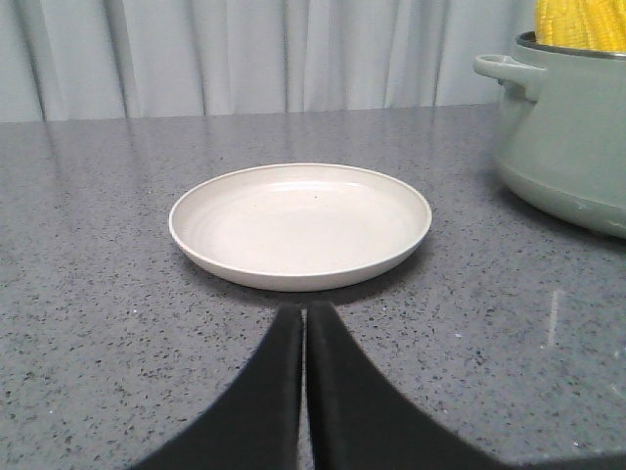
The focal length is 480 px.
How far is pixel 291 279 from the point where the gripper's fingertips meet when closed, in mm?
164

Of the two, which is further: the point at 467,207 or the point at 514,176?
the point at 467,207

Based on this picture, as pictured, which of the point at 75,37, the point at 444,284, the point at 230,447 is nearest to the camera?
the point at 230,447

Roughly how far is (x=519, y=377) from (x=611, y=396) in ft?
0.135

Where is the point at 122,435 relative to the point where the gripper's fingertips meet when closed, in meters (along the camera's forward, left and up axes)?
(0.098, 0.081, -0.068)

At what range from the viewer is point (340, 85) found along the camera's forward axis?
2.517 ft

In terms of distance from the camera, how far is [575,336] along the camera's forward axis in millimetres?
272

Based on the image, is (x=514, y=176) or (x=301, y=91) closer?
(x=514, y=176)

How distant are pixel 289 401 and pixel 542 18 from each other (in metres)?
0.441

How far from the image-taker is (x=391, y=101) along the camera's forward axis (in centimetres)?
78.1

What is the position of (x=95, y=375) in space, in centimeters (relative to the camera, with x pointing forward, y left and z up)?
(25.2, 10.7, -8.3)

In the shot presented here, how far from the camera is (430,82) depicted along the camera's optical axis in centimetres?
77.8

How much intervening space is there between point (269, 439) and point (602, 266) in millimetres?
343

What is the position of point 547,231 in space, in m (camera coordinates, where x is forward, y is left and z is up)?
(0.383, -0.194, -0.013)

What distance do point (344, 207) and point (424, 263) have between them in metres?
0.098

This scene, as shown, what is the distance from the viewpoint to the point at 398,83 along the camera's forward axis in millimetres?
767

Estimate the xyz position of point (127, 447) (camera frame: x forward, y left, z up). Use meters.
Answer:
(0.212, 0.076, -0.101)

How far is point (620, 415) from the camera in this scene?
0.222 meters

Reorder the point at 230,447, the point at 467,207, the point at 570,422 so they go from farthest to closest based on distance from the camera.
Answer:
the point at 467,207
the point at 570,422
the point at 230,447

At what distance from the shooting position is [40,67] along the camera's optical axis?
2.396 ft

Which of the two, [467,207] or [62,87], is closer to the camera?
[467,207]

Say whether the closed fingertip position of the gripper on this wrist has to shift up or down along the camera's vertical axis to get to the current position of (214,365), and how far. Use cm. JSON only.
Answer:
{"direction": "down", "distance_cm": 4.9}

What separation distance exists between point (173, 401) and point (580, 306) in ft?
0.791

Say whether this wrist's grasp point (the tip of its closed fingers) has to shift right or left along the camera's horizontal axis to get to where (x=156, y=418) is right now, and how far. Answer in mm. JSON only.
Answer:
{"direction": "left", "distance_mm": 68}

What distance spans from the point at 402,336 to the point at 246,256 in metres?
0.127

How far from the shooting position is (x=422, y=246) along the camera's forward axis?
367 millimetres

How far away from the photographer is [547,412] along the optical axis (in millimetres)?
224
